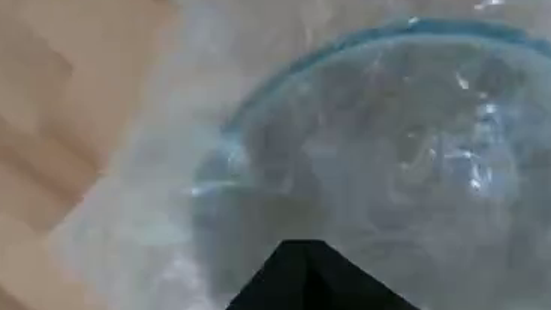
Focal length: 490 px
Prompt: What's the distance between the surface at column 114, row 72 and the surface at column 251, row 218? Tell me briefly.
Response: About 85 millimetres.

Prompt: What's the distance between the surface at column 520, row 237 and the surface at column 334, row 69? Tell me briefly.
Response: About 105 millimetres.

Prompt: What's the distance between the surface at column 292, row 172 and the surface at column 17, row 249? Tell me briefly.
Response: About 147 millimetres.

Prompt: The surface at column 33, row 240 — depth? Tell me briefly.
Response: 236 millimetres, roughly.

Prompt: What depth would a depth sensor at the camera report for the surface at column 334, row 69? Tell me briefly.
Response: Close to 187 millimetres.

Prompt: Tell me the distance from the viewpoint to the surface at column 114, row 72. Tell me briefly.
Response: Depth: 198 millimetres.

